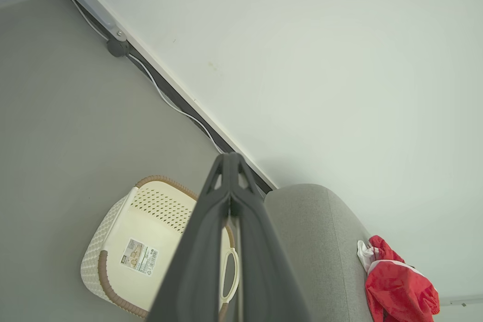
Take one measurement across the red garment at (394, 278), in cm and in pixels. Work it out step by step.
Physical size ≈ 13.1 cm
Opposite edges: (367, 278), (426, 278)
Size in pixels = 426 - 367 = 59 px
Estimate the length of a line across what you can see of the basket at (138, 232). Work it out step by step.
Physical size ≈ 19.3 cm
Opposite edges: (108, 301), (164, 176)
Size in pixels = √((164 - 108)² + (301 - 176)²) = 137 px
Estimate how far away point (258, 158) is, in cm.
81.2
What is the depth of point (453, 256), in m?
0.987
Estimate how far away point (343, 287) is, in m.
0.458
